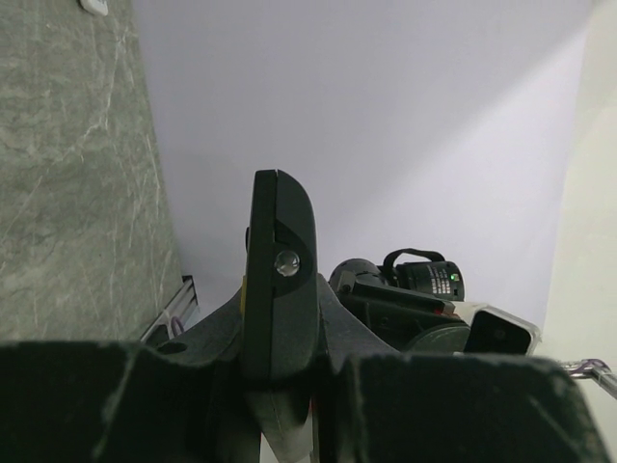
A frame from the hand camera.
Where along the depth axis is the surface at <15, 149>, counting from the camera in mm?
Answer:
About 372 millimeters.
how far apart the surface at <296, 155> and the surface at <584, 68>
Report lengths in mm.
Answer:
Around 639 millimeters.
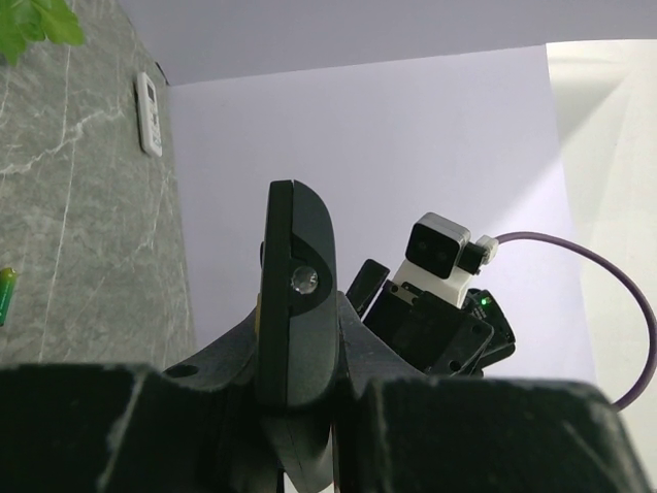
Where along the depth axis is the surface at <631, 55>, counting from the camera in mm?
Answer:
About 1006 millimeters.
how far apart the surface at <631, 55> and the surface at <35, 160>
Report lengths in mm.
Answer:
Around 1275 millimeters.
